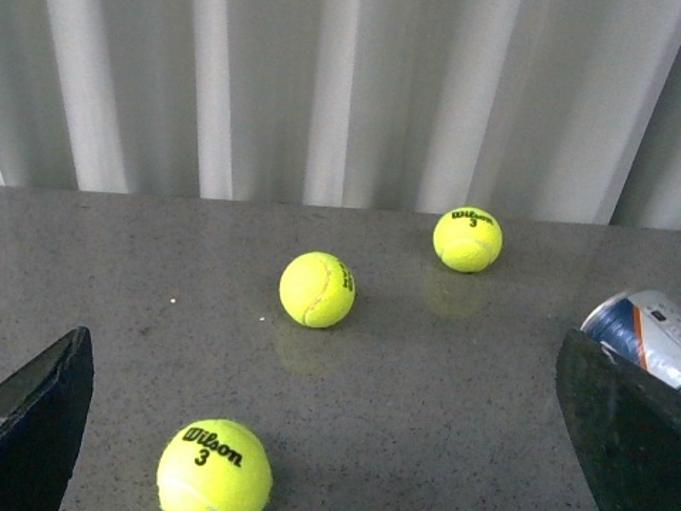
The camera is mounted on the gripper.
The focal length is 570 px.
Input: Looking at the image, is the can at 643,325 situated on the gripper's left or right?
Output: right
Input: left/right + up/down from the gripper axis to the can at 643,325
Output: right: 0.250m; down: 0.179m
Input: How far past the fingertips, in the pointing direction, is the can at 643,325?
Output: 0.226m
